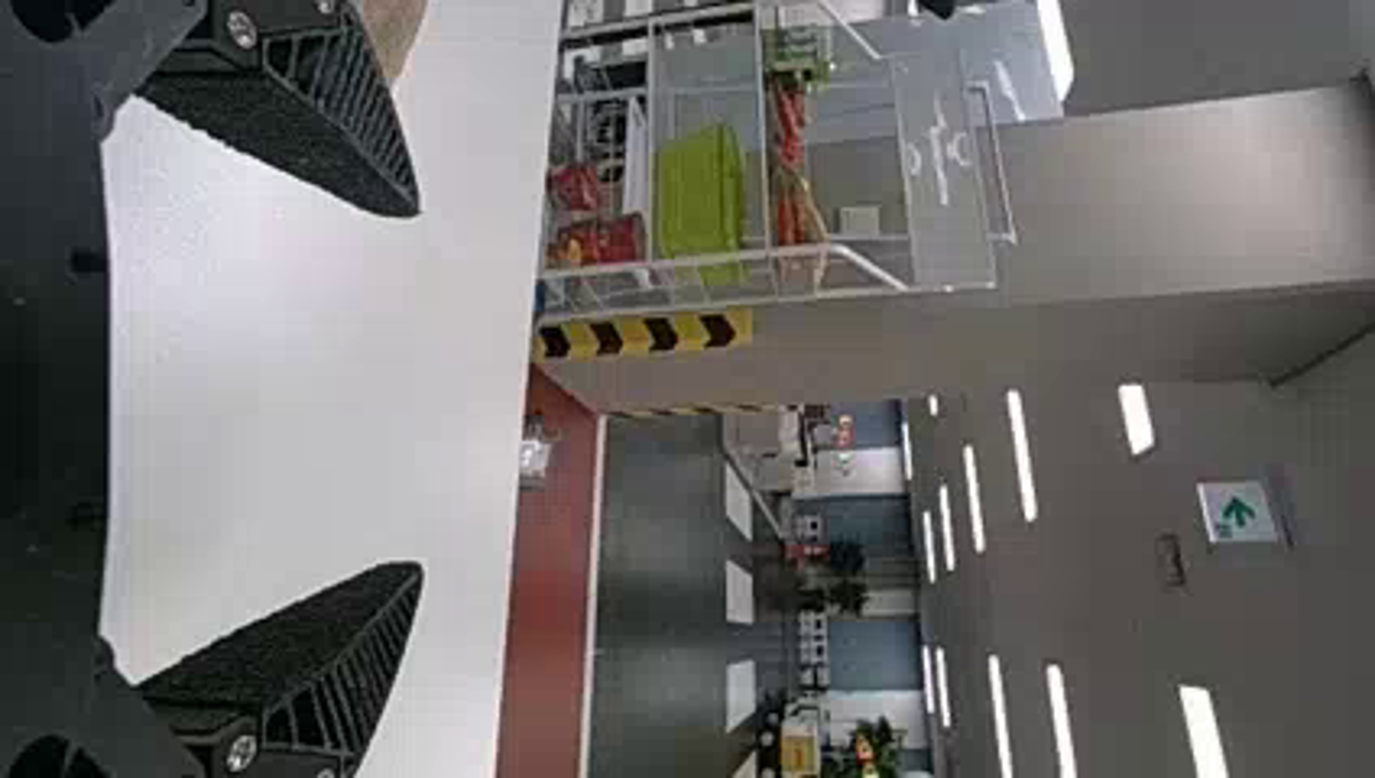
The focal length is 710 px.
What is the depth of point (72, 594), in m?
0.086
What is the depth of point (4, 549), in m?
0.082
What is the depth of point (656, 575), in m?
4.027
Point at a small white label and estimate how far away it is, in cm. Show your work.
Position in the image: (1240, 517)
Endpoints: (1240, 484), (1240, 542)
Size in the image = 542 - 484 = 58 px
Physical size: about 22.1 cm
Depth = focal length * physical size / size in the image = 710 * 22.1 / 58 = 270.5 cm
